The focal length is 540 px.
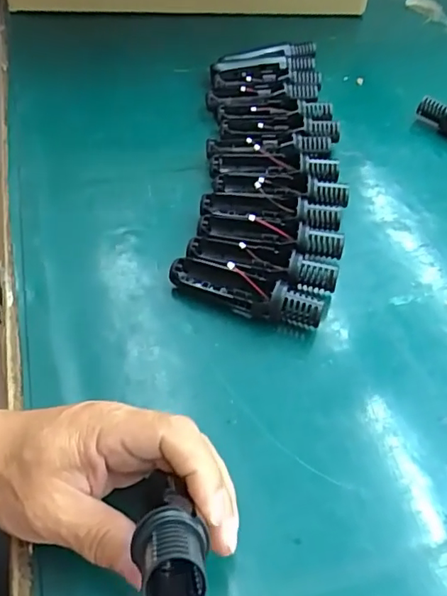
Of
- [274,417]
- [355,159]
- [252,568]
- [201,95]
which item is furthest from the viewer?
[201,95]

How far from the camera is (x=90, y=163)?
1.757 feet

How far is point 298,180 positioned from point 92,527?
0.344m

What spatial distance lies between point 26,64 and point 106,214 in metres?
0.308

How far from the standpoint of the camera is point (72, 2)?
718 mm

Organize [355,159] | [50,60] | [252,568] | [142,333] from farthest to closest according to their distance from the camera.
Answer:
1. [50,60]
2. [355,159]
3. [142,333]
4. [252,568]

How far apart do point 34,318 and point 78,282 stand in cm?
4.3

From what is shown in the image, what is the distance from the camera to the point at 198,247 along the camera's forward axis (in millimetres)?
442

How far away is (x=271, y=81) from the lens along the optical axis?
0.596 metres

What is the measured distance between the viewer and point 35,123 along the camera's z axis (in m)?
0.569

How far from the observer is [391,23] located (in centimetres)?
75.5

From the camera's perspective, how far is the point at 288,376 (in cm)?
38.6

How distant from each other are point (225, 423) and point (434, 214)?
0.983ft

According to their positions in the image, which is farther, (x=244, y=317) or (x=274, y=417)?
(x=244, y=317)

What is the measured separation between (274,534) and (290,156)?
1.096 ft

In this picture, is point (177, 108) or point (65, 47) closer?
point (177, 108)

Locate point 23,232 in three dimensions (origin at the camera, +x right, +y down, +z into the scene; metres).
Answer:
(-0.172, -0.057, 0.470)

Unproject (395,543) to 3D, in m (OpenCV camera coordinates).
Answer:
(0.102, 0.146, 0.315)

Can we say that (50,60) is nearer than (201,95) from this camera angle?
No

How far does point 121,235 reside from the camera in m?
0.465

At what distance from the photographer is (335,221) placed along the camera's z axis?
1.508 ft

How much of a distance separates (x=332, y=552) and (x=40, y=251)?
0.321 m

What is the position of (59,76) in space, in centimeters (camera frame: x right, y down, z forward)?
(-19.6, -26.6, 65.1)
